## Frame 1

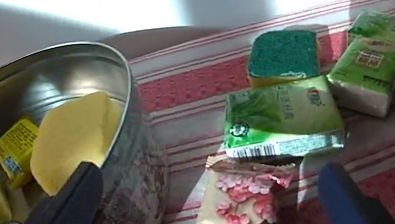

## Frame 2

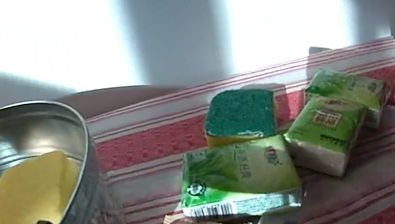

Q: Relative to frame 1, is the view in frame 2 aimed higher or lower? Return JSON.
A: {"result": "higher"}
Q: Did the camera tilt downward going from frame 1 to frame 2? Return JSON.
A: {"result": "no"}
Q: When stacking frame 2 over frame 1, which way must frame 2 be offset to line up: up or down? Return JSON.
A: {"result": "up"}
